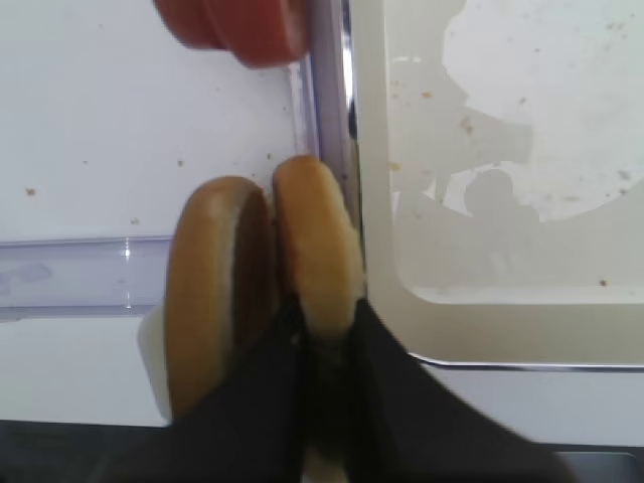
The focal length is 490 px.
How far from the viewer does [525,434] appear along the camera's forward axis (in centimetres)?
20.9

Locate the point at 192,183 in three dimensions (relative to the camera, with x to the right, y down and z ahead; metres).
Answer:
(-0.049, -0.013, 0.184)

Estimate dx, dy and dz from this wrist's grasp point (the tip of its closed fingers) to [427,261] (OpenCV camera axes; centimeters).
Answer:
(3.7, -1.2, 6.0)

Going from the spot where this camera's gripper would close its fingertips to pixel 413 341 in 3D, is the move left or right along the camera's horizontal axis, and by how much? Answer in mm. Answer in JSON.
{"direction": "right", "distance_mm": 30}

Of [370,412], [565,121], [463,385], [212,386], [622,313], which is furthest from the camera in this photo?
[463,385]

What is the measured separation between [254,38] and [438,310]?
0.121 meters

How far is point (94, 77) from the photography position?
0.173m

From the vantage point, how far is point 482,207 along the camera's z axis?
0.558 feet

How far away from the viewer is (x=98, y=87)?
0.174m

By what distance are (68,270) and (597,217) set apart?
20.3 cm

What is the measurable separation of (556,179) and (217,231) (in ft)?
0.376

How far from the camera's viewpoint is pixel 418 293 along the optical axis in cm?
18.6

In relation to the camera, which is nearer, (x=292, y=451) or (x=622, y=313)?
(x=292, y=451)

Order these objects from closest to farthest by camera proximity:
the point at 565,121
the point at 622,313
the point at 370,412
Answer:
1. the point at 370,412
2. the point at 565,121
3. the point at 622,313

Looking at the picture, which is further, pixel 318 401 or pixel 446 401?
pixel 318 401

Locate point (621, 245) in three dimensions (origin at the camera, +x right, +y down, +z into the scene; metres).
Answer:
(0.101, 0.009, 0.168)

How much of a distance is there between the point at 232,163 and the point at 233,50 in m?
0.071

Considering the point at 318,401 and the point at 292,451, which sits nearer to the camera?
the point at 292,451

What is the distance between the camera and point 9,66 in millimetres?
176

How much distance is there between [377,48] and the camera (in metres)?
0.155

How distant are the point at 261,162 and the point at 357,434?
0.360ft

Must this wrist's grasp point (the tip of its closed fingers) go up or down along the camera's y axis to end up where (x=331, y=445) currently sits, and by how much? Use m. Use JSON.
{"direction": "down", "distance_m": 0.021}

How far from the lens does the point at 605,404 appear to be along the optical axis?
7.77 inches

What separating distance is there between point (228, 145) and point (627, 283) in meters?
0.148

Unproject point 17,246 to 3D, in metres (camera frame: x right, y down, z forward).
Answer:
(-0.126, 0.011, 0.206)

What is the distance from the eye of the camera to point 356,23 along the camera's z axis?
153 mm

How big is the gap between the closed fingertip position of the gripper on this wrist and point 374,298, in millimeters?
60
